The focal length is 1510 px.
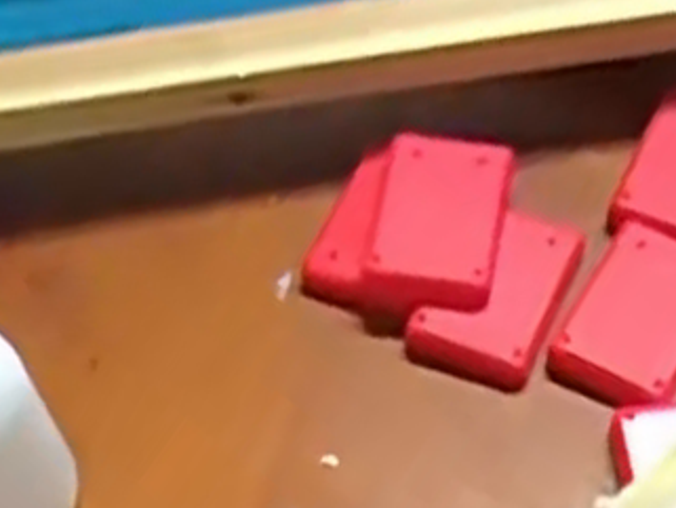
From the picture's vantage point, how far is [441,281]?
645 mm

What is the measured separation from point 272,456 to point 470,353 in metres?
0.096

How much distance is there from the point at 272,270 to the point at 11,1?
187 mm

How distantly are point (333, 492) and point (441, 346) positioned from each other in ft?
0.274

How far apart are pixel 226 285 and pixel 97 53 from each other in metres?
0.119

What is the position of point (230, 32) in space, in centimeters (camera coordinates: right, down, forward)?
(-4.8, -10.0, 70.2)

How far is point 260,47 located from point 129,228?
10.6 centimetres

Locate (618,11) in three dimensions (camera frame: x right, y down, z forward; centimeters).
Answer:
(12.9, -11.1, 70.0)

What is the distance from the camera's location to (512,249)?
0.665 m

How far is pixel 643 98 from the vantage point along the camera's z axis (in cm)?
73.4

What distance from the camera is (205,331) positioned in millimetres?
673

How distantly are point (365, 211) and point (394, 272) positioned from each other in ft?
0.133

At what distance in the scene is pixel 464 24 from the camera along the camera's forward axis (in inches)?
27.53

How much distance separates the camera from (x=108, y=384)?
65.0 cm

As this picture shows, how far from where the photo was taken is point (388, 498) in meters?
0.611

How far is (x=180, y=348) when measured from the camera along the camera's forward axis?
2.187 feet

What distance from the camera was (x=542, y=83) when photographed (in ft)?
2.379

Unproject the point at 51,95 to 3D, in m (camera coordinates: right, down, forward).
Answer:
(-0.128, -0.070, 0.696)
